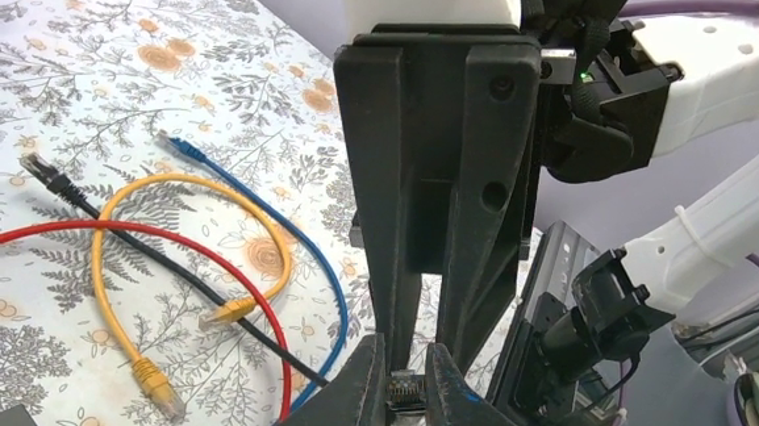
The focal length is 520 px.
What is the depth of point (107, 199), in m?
0.399
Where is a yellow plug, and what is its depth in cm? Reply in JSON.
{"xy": [155, 388], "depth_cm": 33.2}
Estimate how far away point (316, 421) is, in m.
0.085
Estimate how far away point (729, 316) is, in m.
0.787
